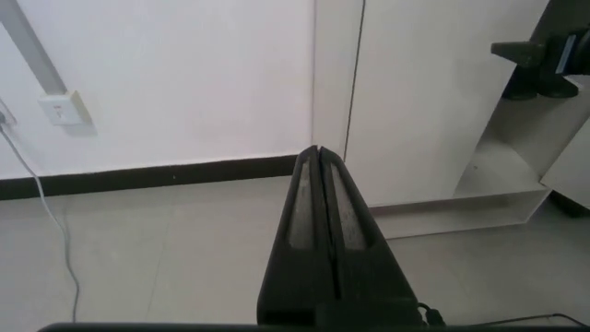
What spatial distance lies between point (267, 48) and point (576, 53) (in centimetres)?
42.4

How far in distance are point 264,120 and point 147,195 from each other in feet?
1.04

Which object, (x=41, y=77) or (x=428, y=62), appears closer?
(x=428, y=62)

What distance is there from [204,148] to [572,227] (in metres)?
0.81

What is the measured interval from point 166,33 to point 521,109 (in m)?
0.68

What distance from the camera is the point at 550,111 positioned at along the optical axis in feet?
1.76

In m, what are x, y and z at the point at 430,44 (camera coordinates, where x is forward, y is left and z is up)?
(0.336, -0.154, 0.139)

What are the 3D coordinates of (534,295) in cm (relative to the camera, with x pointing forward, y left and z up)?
(53.8, -43.6, -23.0)

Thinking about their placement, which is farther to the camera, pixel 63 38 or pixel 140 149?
pixel 140 149

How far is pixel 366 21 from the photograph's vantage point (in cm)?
30.8

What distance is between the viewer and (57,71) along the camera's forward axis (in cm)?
51.4

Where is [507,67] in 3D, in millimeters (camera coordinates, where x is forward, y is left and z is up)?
(371, -267, 125)

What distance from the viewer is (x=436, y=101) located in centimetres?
38.9

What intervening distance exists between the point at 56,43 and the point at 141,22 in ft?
0.47

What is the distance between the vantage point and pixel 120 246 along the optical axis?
596mm

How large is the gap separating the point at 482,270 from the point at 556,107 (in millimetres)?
322

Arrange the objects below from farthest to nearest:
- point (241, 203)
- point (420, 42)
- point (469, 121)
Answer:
point (241, 203)
point (469, 121)
point (420, 42)

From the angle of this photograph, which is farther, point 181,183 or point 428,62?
point 181,183

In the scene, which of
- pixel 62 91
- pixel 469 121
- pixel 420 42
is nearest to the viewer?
pixel 420 42

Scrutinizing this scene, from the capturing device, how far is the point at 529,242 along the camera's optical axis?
2.022 ft

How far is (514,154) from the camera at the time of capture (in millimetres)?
619

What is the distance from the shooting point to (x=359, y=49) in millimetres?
326

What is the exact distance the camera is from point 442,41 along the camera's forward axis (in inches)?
13.23
